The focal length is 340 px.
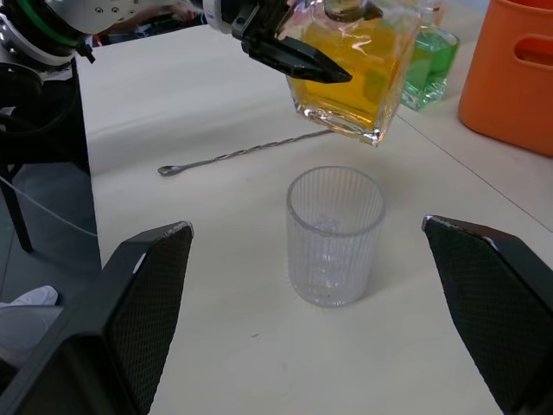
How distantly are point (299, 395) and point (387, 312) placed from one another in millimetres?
94

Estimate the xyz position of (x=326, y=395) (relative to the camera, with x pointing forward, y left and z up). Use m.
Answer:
(0.227, -0.034, -0.127)

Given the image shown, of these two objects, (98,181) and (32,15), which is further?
(98,181)

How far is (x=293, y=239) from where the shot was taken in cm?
23.8

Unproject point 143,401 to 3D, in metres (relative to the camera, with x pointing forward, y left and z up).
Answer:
(0.067, 0.026, -0.039)

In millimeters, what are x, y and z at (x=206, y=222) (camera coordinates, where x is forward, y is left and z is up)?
(338, 68, -16)

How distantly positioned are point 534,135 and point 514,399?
411 millimetres

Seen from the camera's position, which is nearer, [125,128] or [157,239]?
[157,239]

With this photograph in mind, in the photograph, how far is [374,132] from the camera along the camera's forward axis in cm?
29.4

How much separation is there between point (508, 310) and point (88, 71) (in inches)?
26.66

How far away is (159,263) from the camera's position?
75mm

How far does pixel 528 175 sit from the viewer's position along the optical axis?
368mm

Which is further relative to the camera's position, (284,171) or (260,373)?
(284,171)

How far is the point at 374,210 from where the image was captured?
0.233m

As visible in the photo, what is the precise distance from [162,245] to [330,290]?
195 millimetres

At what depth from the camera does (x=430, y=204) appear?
13.61 inches

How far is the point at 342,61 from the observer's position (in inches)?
10.11

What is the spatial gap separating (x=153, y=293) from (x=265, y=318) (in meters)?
0.209

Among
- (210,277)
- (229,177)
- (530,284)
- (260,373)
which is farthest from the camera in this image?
(229,177)

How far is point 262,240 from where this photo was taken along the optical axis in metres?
0.321

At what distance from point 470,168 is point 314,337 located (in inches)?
10.63

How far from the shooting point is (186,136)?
1.437 ft

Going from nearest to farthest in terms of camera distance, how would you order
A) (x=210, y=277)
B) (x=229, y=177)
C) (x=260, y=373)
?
(x=260, y=373)
(x=210, y=277)
(x=229, y=177)
